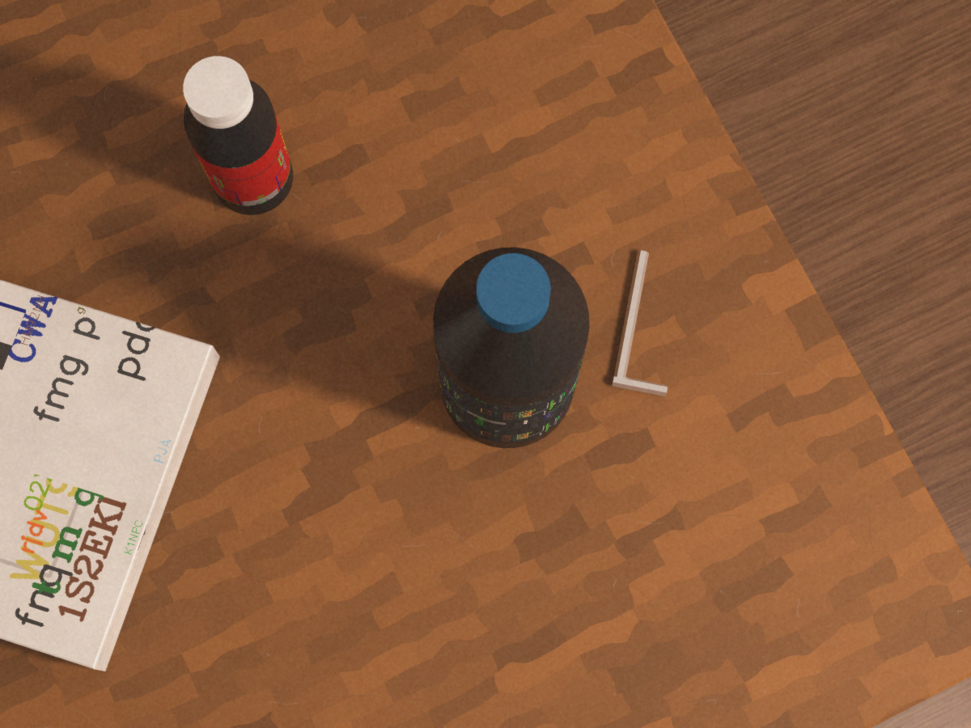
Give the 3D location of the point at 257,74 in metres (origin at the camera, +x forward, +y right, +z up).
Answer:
(0.849, -0.121, 0.154)

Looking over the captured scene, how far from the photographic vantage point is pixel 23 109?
0.84 meters

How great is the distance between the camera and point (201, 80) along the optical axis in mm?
723

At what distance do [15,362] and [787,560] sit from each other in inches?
15.48

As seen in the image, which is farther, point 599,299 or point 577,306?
point 599,299

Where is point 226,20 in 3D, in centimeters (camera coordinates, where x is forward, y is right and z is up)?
(85.6, -13.9, 18.4)

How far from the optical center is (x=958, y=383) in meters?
1.78

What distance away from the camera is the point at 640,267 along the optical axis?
81.9 centimetres

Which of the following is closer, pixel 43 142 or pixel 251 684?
pixel 251 684

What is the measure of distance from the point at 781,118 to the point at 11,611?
4.257 ft

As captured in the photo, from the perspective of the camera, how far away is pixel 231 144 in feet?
2.44

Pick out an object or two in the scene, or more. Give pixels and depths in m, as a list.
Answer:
- hex key (629, 332): 0.811 m

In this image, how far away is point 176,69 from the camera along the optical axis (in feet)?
2.79

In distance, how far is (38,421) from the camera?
0.78 m

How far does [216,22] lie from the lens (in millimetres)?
856

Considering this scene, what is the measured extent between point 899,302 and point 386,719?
117.7 centimetres

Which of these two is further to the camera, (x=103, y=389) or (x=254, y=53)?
(x=254, y=53)

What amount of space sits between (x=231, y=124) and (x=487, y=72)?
17.4 cm
